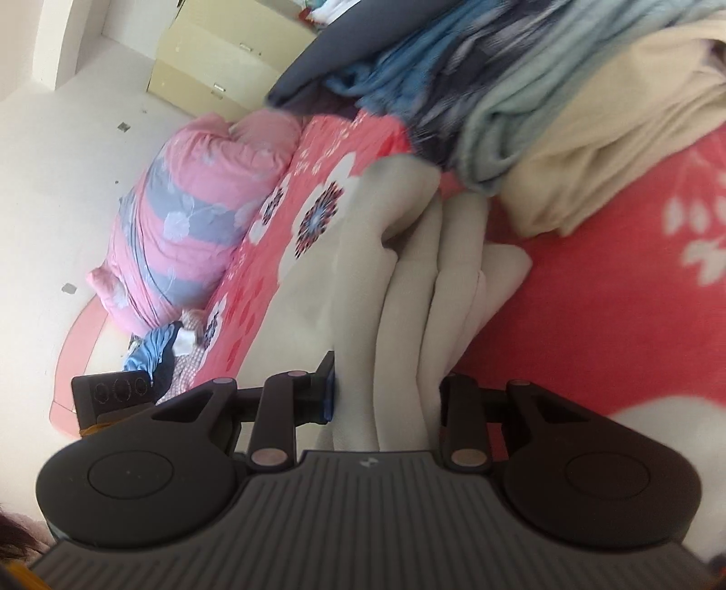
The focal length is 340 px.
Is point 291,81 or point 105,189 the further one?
point 105,189

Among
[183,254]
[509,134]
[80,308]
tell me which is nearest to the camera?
[509,134]

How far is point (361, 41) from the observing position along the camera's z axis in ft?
0.45

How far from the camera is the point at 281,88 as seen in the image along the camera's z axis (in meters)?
0.16

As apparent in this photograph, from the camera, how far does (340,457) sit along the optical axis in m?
0.06

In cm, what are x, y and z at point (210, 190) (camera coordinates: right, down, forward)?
(-52.4, -29.5, 101.1)

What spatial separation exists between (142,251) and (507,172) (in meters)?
1.27

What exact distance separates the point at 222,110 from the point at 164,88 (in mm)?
571

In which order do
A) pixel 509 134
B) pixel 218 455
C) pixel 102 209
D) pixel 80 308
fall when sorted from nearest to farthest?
1. pixel 218 455
2. pixel 509 134
3. pixel 80 308
4. pixel 102 209

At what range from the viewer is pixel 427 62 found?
153 mm

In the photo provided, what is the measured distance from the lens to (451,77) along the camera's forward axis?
14.9 centimetres

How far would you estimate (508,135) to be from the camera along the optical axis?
0.499 ft

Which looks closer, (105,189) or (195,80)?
(105,189)

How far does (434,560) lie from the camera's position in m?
0.03

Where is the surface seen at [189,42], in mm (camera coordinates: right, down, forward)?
(-1224, -1620, 1658)

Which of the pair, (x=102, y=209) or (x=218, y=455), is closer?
(x=218, y=455)

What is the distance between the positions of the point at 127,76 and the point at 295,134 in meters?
2.06

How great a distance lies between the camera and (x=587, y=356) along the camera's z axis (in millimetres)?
122

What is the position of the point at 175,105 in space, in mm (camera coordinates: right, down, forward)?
(-1526, -1371, 2107)

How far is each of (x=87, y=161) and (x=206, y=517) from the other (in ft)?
7.97

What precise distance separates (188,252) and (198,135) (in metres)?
0.42

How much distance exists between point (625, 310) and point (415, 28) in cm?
16.3

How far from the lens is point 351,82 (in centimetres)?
16.5
